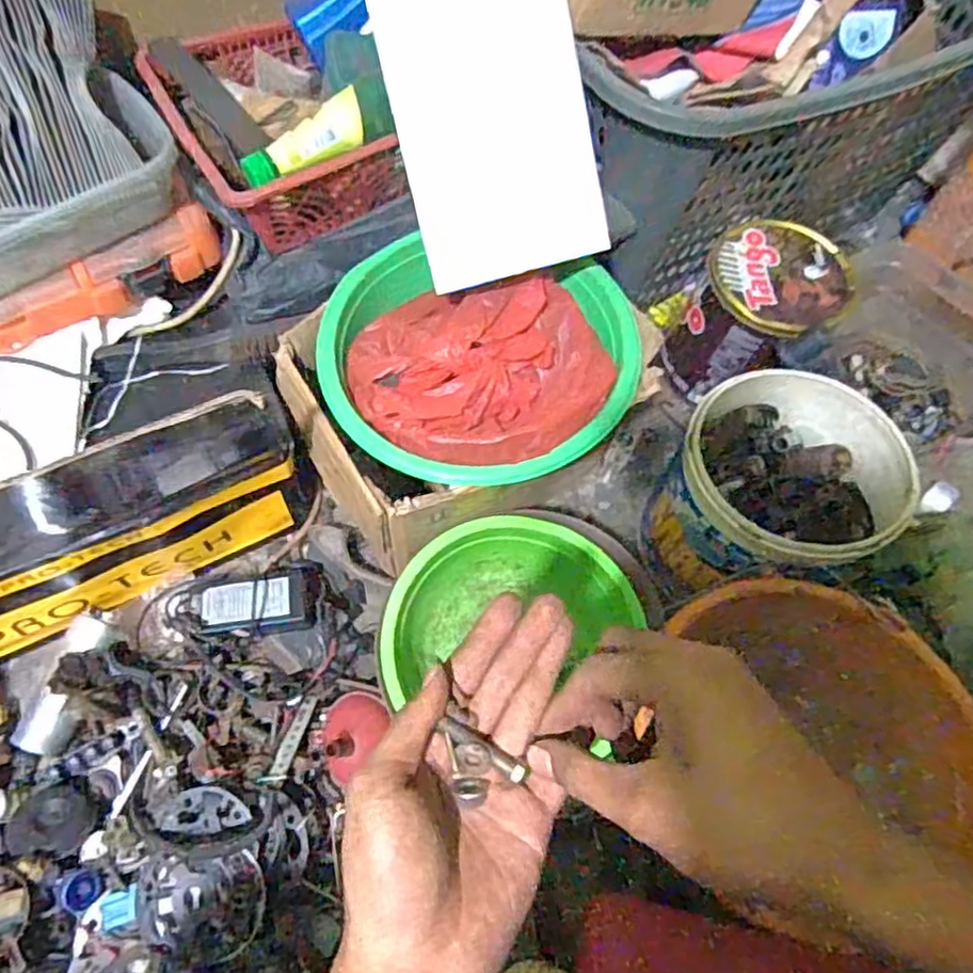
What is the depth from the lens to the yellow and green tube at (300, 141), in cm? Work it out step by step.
Edge pixels: (246, 183), (361, 112)
Real size across the view ~ 11.2 cm
Apparent size = sqrt((361 - 246)**2 + (183 - 112)**2) = 135 px
Focal length ~ 720 px
Depth = focal length * real size / apparent size = 720 * 11.2 / 135 = 59.7 cm
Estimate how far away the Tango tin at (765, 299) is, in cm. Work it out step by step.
Edge pixels: (668, 379), (843, 249)
Real size across the view ~ 24.0 cm
Apparent size = sqrt((843 - 668)**2 + (379 - 249)**2) = 218 px
Depth = focal length * real size / apparent size = 720 * 24.0 / 218 = 79.3 cm
